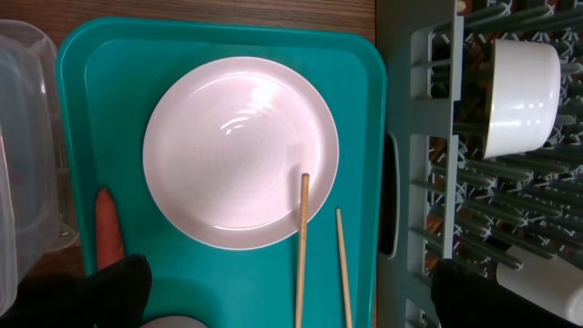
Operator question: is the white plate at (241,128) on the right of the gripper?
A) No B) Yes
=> A
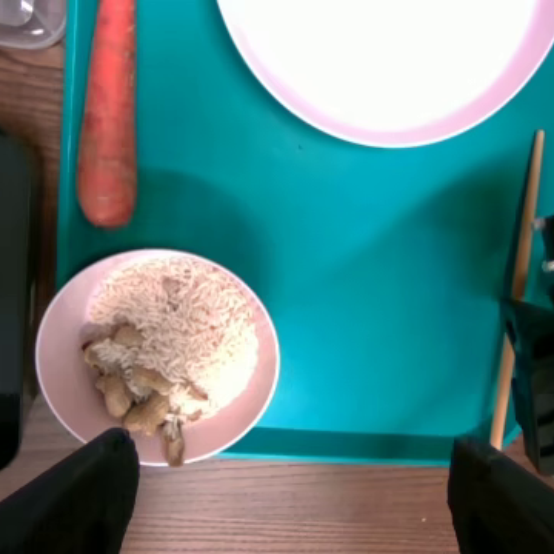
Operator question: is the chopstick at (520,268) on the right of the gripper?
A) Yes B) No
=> A
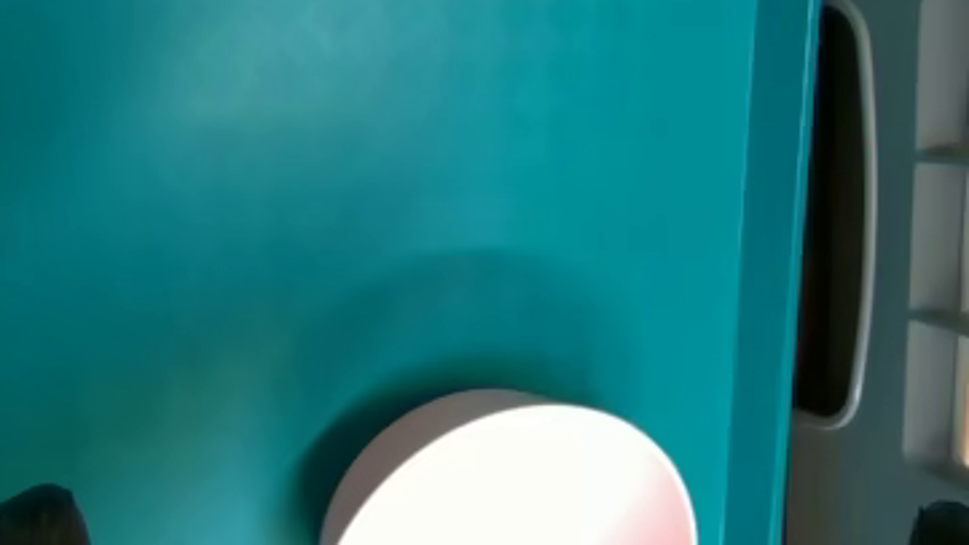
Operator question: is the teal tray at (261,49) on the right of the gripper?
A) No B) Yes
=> A
